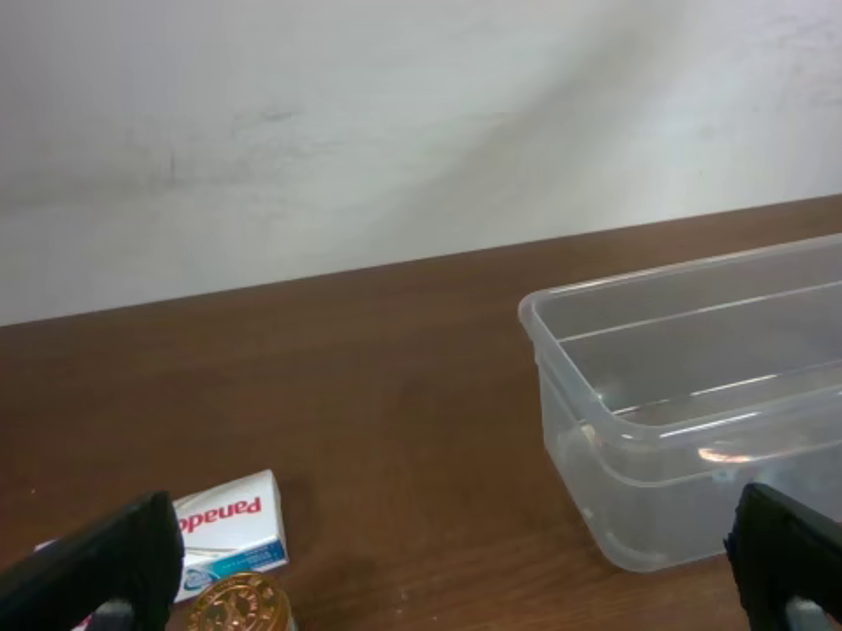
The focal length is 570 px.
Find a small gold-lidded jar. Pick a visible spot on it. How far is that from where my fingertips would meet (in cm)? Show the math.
Where the fingertips would meet: pixel (455, 518), depth ≈ 9.5 cm
Small gold-lidded jar: pixel (242, 603), depth ≈ 22.1 cm
Ahead = object depth - fingertip depth = 22.1 - 9.5 = 12.6 cm
Right of the fingertips ≈ -8.4 cm
Down from the fingertips ≈ 7.8 cm
Straight-line distance = sqrt(ahead^2 + right^2 + down^2) = sqrt(12.6^2 + (-8.4)^2 + 7.8^2) = 17.0 cm
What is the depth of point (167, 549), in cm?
9.1
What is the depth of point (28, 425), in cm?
42.5
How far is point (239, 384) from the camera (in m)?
0.448
